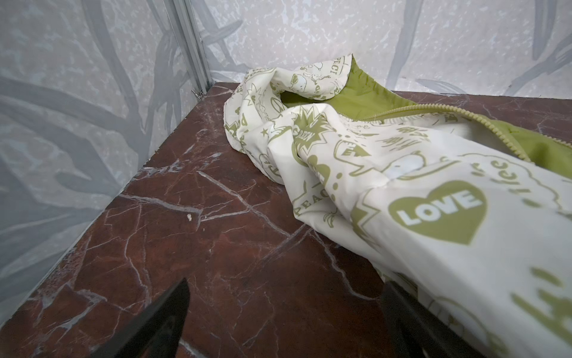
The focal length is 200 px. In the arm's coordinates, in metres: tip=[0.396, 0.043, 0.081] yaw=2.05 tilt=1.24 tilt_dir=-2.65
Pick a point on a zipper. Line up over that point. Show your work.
Zipper: at (473, 117)
Spot straight below the gripper: (287, 328)
Error right in the picture: about 0.157 m
Error up in the picture: about 0.116 m
Picture right, in the arm's axes = (cos(yaw), sin(yaw)) = (cos(2.05), sin(2.05)) = (-0.461, 0.887)
Picture up, in the arm's axes = (-sin(yaw), cos(yaw)) = (-0.887, -0.461)
Move = error right * picture right + error up * picture up = 0.157 * (-0.461, 0.887) + 0.116 * (-0.887, -0.461) = (-0.175, 0.086) m
Goal = tip + move = (0.396, 0.043) + (-0.175, 0.086) = (0.221, 0.129) m
Length of the move = sqrt((-0.175)^2 + 0.086^2) = 0.195 m
Lined up already (within 0.02 m)? 0.195 >= 0.02, so no
